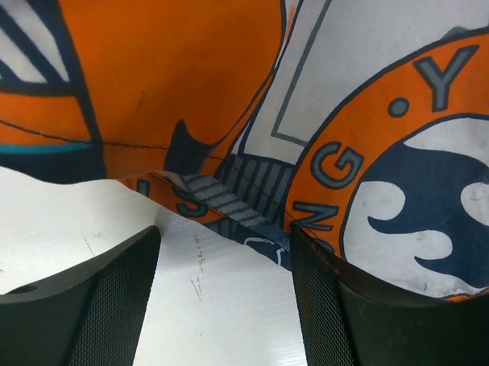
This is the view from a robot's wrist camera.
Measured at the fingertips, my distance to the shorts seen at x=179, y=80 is 8.7 cm.
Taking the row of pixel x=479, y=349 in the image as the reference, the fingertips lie above it.
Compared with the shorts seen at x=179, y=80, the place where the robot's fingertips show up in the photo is lower.
